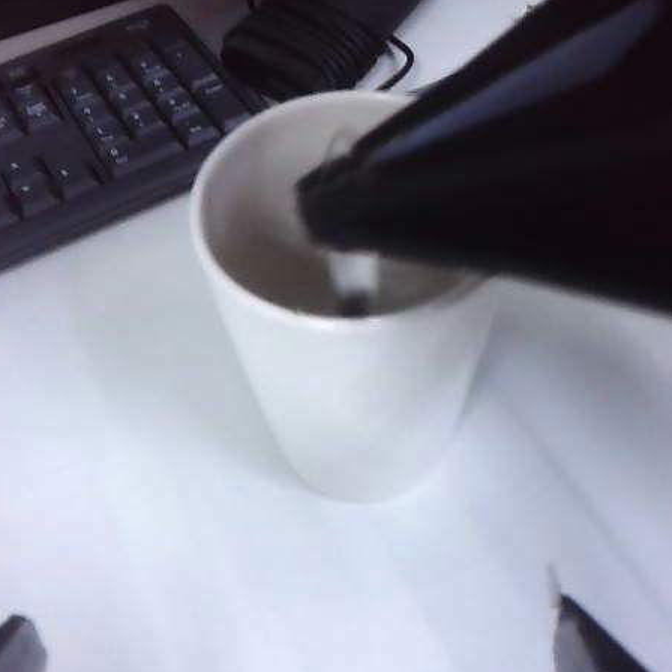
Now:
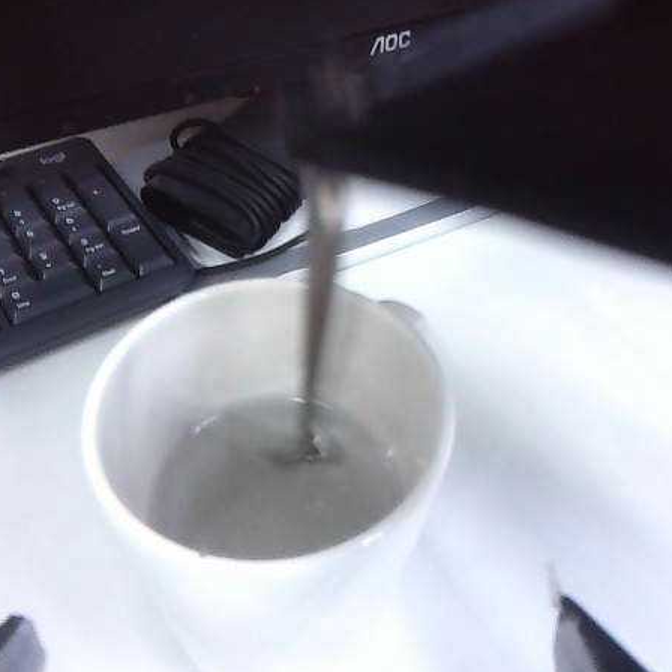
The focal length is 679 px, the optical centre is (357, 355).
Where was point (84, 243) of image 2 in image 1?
[172, 103]
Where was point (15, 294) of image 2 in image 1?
[113, 151]
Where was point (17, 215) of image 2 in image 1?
[109, 79]
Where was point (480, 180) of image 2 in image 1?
moved
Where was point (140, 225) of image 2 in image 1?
[222, 84]
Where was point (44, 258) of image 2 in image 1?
[136, 118]
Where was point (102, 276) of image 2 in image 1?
[190, 133]
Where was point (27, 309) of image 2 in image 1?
[125, 165]
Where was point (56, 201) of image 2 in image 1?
[143, 65]
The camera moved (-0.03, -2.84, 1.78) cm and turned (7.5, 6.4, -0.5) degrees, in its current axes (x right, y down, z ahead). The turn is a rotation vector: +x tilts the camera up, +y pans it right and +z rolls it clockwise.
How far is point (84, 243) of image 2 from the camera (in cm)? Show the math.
Same point in image 1: (172, 103)
Lens distortion: small
Corrected for the turn = (172, 103) rotated by (-7.5, -6.4, 0.5) degrees = (99, 191)
Shift in y = 191 - 243 = -52 px
Pixels from centre = 191 - 355 = -164 px
Depth = (focal length * move down - pixels from centre * move ahead) / shift = (679 * (-2.84) - (-164) * 1.78) / (-52) = (-1928.36 - (-291.92)) / (-52) = -1636.44 / (-52) = 31.5 cm
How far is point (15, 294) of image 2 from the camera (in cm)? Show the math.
Same point in image 1: (113, 151)
Lens distortion: small
Corrected for the turn = (113, 151) rotated by (-7.5, -6.4, 0.5) degrees = (34, 235)
Shift in y = 235 - 294 = -59 px
Pixels from centre = 235 - 355 = -120 px
Depth = (focal length * move down - pixels from centre * move ahead) / shift = (679 * (-2.84) - (-120) * 1.78) / (-59) = (-1928.36 - (-213.6)) / (-59) = -1714.76 / (-59) = 29.1 cm
